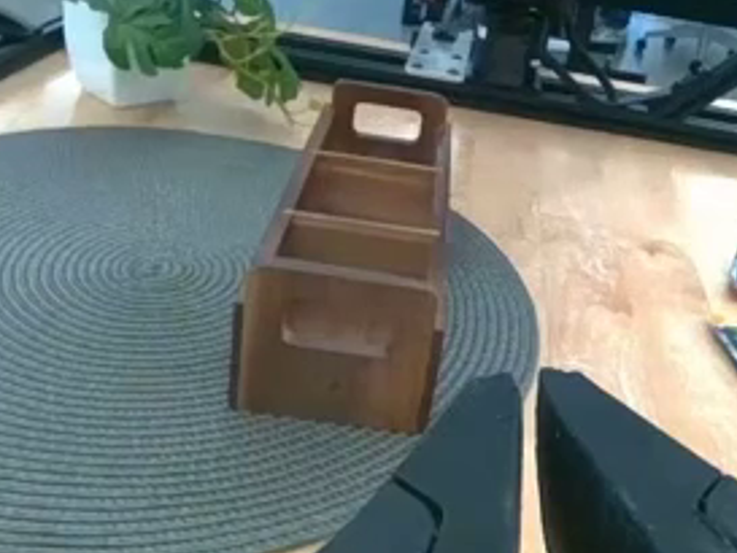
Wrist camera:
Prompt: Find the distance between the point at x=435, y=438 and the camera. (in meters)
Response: about 0.086 meters

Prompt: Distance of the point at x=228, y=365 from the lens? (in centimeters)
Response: about 38.1 centimeters

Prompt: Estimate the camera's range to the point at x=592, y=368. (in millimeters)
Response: about 411 millimeters

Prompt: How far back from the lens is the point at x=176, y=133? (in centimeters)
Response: about 59.4 centimeters

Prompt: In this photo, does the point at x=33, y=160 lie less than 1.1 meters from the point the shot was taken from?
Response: yes

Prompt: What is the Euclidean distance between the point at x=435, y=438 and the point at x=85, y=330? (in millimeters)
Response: about 329 millimeters

